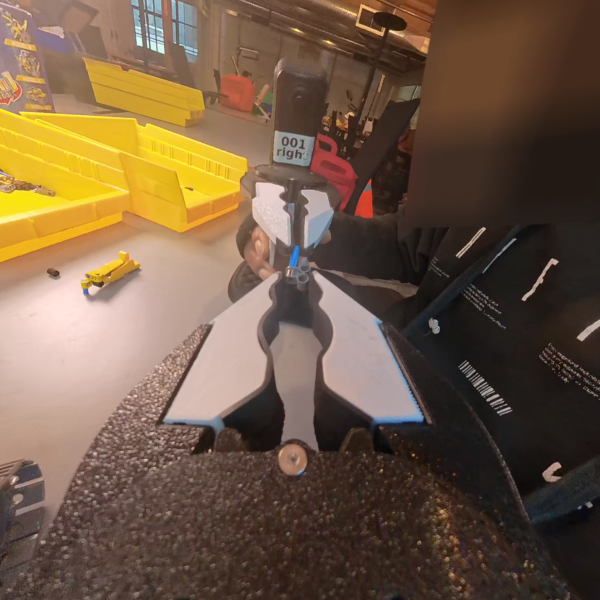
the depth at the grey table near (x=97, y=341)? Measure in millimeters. 238 mm
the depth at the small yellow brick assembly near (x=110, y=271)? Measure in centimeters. 29 cm
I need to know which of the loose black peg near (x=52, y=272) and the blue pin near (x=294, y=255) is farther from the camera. the loose black peg
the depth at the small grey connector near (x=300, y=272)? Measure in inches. 6 in
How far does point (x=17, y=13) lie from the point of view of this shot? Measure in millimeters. 421 mm
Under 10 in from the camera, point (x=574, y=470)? yep
